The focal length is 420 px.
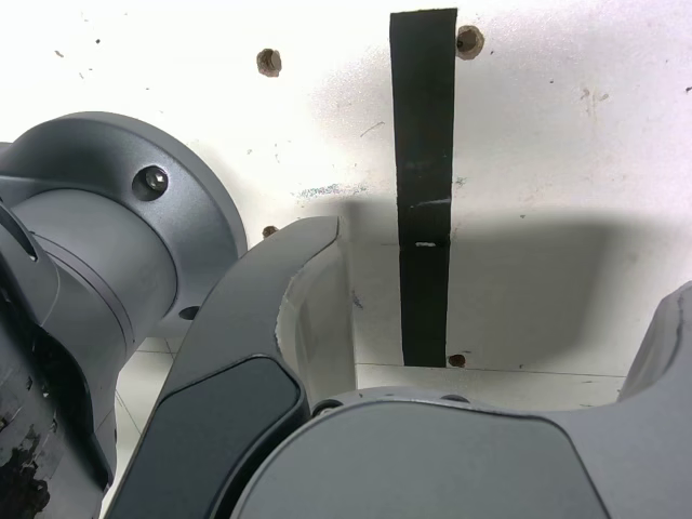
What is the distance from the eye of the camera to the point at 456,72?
133mm

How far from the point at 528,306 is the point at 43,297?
0.559 ft

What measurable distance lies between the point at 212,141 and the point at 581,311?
163 millimetres

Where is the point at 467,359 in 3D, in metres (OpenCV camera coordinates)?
(0.059, 0.047, 0.198)

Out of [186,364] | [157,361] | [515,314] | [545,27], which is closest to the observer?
[186,364]

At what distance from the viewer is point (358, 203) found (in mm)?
163

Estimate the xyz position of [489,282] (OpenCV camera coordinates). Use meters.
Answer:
(0.060, 0.009, 0.173)

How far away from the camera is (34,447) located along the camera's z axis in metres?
0.105

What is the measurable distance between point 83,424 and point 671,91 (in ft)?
0.665

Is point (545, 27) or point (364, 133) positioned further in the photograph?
point (364, 133)

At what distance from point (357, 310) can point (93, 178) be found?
0.117 meters

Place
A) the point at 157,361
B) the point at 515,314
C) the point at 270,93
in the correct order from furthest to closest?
1. the point at 157,361
2. the point at 515,314
3. the point at 270,93

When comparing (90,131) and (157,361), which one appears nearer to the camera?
(90,131)

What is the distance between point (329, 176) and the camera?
0.520 feet

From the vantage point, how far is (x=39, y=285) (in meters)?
0.109

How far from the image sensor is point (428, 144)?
14.7 centimetres

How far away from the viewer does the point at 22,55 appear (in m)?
0.151

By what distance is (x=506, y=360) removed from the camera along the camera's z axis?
0.195m

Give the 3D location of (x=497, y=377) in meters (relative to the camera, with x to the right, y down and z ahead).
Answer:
(0.074, 0.056, 0.201)

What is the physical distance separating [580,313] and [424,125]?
0.103 meters

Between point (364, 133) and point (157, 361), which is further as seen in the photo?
point (157, 361)

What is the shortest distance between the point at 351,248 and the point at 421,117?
0.059 metres

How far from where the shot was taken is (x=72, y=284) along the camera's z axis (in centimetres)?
12.3
